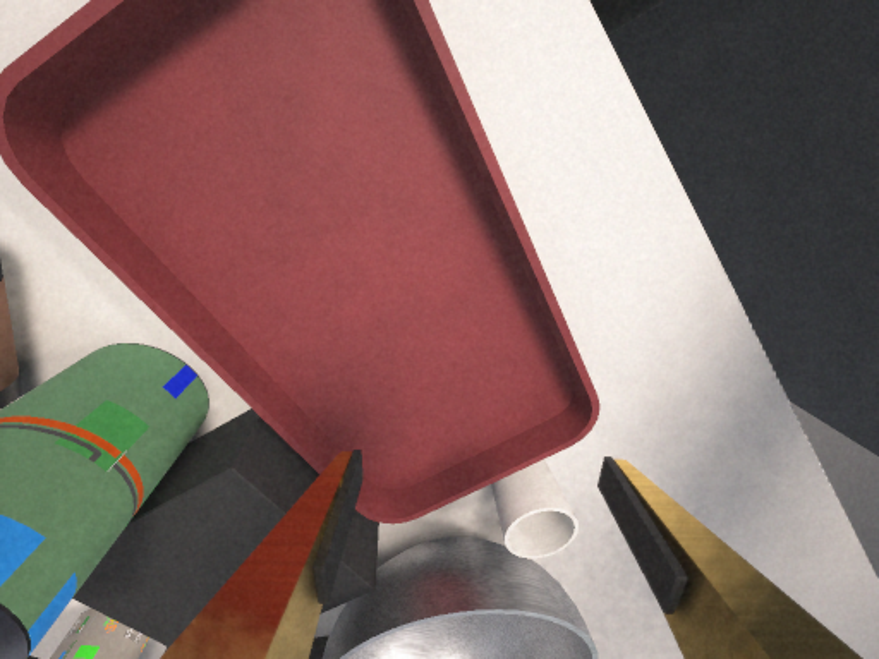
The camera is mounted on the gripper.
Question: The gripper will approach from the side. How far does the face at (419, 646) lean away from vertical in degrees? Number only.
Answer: 45

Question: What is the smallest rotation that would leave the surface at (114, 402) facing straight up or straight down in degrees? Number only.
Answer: 90

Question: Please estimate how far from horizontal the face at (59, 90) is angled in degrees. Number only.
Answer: 90

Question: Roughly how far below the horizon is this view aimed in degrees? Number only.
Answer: 64

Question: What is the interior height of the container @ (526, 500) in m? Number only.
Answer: 0.044

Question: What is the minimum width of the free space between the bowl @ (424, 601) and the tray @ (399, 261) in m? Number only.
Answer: 0.025

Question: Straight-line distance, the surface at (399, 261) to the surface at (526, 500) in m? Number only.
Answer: 0.159

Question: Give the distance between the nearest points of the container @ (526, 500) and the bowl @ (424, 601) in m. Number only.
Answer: 0.008

